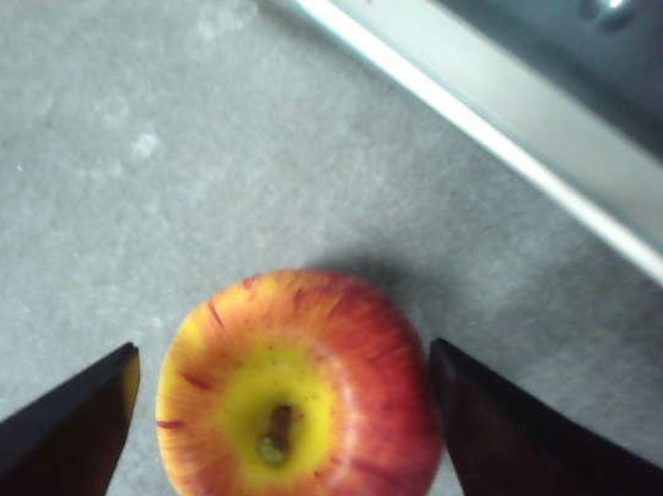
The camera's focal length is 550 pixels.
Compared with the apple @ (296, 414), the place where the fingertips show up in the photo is higher.
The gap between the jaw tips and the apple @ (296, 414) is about 1.2cm.
